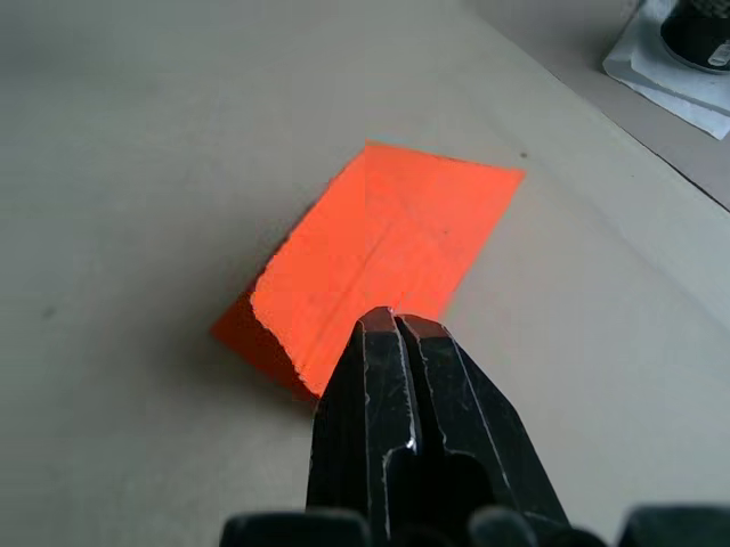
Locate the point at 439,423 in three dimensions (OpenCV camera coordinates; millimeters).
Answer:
(10, 21, 61)

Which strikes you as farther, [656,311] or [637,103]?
[637,103]

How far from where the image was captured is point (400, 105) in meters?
0.24

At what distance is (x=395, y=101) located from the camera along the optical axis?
0.24 metres

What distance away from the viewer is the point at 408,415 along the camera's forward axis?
0.06 metres

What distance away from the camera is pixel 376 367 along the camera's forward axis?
6.8 cm

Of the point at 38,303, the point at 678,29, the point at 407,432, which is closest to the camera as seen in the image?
the point at 407,432

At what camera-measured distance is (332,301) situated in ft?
0.43

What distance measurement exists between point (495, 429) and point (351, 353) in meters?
0.03

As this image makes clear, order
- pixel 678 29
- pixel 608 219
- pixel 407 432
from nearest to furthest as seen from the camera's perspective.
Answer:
1. pixel 407 432
2. pixel 608 219
3. pixel 678 29

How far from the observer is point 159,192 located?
0.657 ft

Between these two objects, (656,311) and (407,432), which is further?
(656,311)

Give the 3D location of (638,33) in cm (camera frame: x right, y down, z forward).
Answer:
(17.3, -15.1, 27.9)

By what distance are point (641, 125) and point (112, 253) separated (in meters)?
0.28

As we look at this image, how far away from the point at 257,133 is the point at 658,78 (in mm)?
239

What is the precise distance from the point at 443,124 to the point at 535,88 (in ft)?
0.23

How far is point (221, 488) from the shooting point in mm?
146

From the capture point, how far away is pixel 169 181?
20.3cm

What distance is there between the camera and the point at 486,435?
0.198ft

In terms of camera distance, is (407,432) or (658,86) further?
(658,86)

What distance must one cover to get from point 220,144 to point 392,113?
0.294 feet

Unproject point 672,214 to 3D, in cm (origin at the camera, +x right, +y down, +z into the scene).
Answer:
(15.7, -2.9, 22.6)

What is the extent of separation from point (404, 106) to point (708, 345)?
7.19 inches
